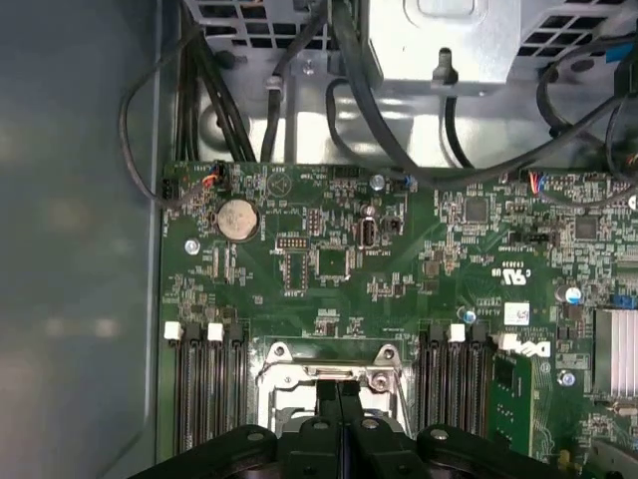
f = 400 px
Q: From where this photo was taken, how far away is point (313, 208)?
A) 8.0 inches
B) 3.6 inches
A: A
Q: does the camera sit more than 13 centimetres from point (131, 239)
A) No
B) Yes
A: B
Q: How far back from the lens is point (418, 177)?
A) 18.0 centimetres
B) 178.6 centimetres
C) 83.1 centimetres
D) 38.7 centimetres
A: A
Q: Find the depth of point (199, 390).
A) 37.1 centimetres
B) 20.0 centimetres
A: B
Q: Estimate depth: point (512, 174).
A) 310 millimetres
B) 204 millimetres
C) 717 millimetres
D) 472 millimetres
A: B
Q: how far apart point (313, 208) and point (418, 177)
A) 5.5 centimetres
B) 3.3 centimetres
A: A
